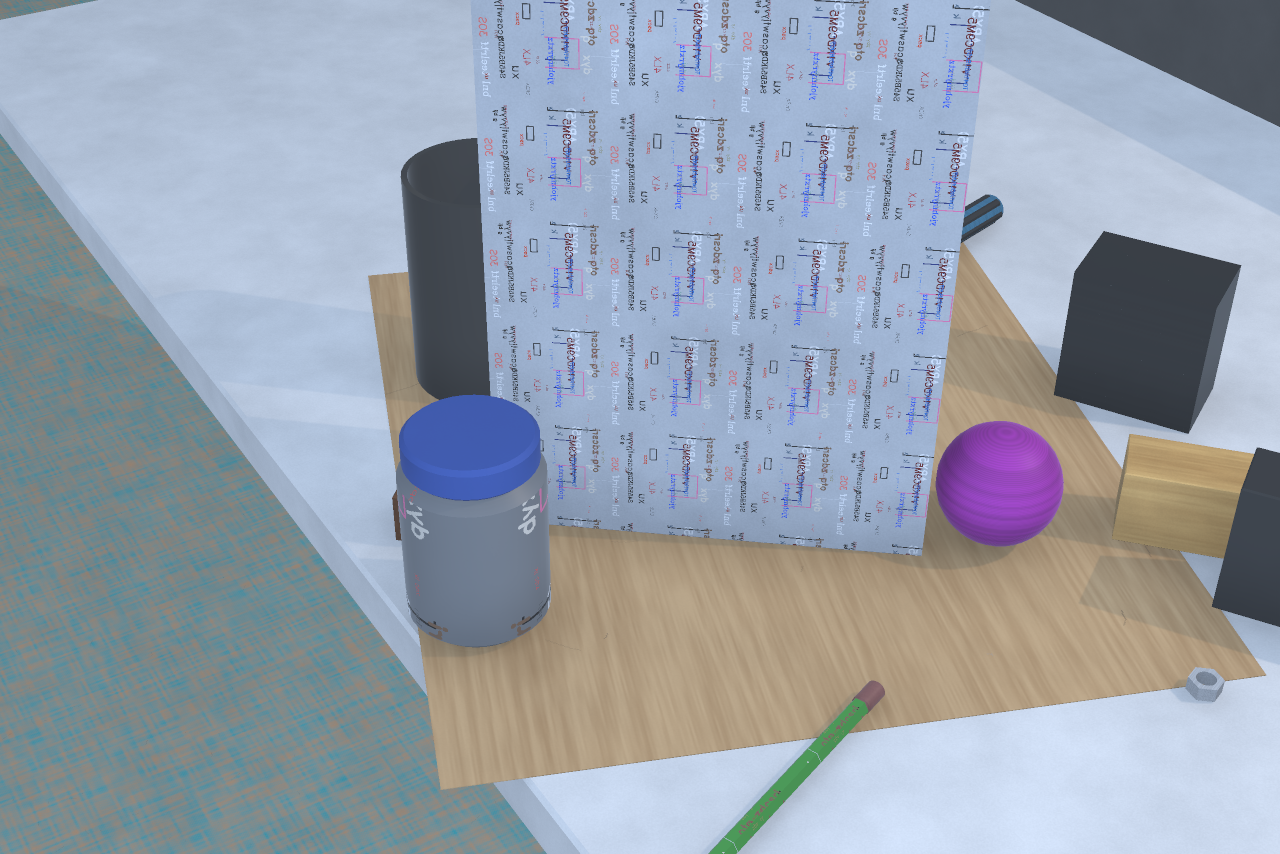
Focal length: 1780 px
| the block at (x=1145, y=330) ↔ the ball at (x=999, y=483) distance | 5.8 inches. |
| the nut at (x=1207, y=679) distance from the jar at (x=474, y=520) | 12.2 inches. |
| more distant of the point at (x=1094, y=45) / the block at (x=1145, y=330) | The point at (x=1094, y=45). |
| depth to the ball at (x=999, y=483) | 30.7 inches. |
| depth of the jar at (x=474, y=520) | 28.0 inches. |
